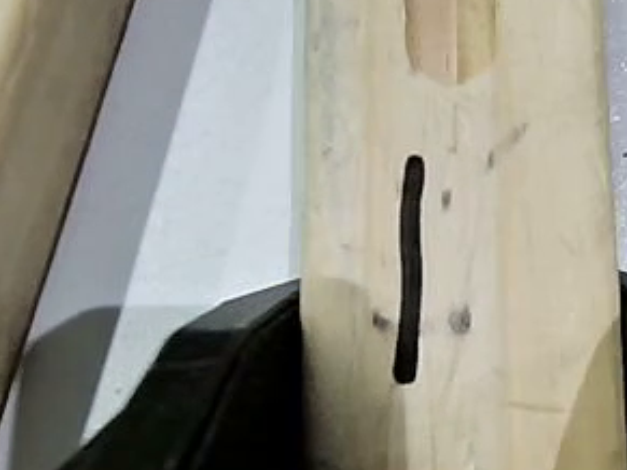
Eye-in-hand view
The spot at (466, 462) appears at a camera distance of 8cm.
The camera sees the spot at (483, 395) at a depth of 8cm.
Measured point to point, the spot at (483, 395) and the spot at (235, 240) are 6cm apart.
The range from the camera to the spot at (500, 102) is 9cm.
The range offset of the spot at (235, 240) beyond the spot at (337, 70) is 2cm.
